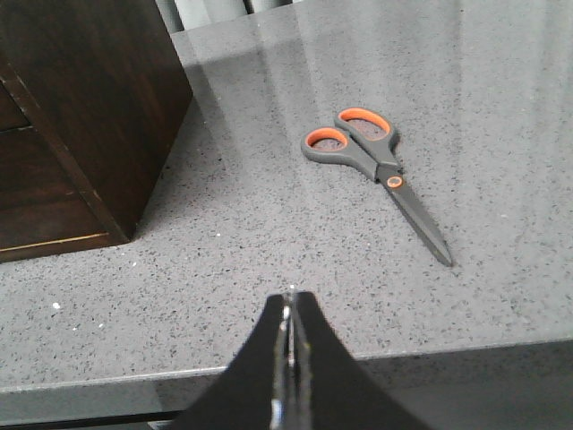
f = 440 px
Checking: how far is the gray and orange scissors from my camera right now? 37 cm
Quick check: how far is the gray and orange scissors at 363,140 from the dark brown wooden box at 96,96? 22 cm
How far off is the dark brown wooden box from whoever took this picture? 34 cm
